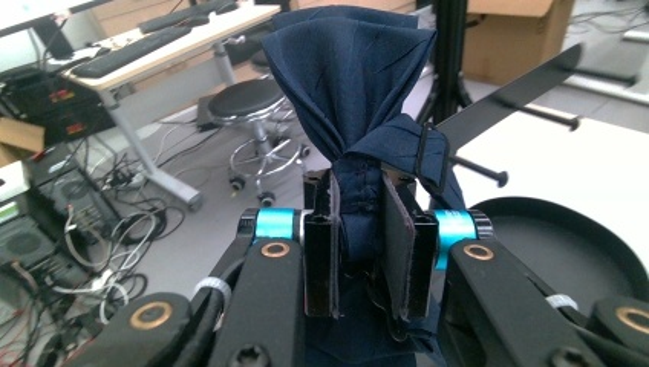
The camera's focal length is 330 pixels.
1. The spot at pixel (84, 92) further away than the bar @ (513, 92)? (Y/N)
Y
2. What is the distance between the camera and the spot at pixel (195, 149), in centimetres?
189.3 centimetres
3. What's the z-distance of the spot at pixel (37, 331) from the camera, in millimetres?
1104 millimetres
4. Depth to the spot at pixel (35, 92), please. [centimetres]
195.3 centimetres
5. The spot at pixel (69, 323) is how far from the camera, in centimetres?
110.0 centimetres
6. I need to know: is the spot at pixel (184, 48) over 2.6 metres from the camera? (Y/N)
N
